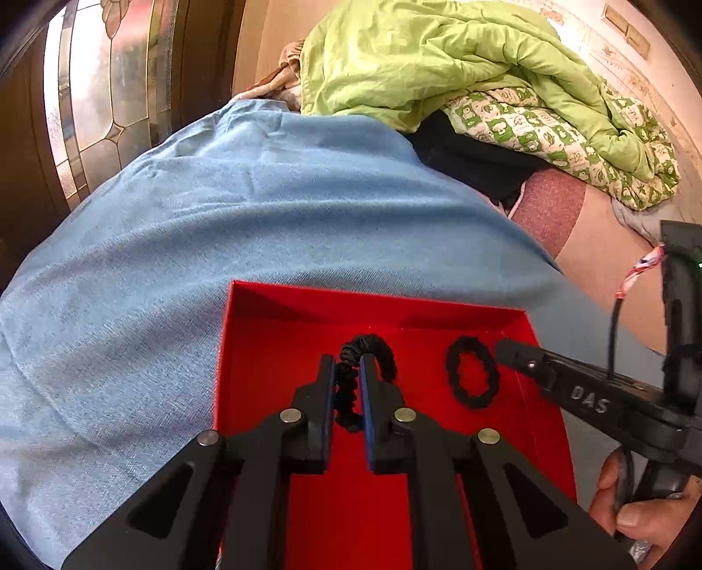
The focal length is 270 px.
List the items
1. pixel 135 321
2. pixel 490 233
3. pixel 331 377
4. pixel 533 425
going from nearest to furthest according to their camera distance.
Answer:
pixel 331 377
pixel 135 321
pixel 533 425
pixel 490 233

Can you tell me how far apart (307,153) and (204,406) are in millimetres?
322

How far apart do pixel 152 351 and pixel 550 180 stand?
590 mm

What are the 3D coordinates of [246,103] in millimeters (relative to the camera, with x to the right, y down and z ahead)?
(-175, -325, 352)

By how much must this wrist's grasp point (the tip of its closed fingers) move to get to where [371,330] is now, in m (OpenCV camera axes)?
(0.015, -0.009, 0.050)

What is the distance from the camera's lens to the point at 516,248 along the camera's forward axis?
352mm

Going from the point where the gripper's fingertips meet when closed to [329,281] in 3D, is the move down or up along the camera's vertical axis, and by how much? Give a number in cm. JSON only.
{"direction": "up", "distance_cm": 4.3}

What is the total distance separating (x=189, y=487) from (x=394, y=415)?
0.061 meters

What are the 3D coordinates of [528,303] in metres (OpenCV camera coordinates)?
(0.218, 0.013, 0.274)

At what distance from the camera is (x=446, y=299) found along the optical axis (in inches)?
8.89

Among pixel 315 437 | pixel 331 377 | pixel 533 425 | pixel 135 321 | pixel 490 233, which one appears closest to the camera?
pixel 315 437

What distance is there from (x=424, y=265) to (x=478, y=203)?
161mm

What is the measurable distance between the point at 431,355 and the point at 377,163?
0.263 meters

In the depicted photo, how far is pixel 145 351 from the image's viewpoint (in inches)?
4.98

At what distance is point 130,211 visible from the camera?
185 mm

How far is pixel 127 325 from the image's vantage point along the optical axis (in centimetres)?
12.6

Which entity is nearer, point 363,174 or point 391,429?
point 391,429

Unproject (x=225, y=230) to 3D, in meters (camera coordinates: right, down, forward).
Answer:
(-0.099, -0.050, 0.196)

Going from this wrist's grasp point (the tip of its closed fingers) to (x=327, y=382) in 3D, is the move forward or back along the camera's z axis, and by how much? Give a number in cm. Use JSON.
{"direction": "back", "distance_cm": 3.7}

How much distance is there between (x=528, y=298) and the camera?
0.907 feet

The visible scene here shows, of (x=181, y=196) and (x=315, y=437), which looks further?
(x=181, y=196)

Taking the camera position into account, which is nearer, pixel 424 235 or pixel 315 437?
pixel 315 437

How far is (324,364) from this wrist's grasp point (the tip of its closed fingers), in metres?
0.025

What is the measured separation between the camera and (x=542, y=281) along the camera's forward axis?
0.316 metres

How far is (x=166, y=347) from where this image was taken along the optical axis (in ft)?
0.442

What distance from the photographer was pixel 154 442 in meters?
0.102

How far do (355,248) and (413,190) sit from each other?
4.66 inches
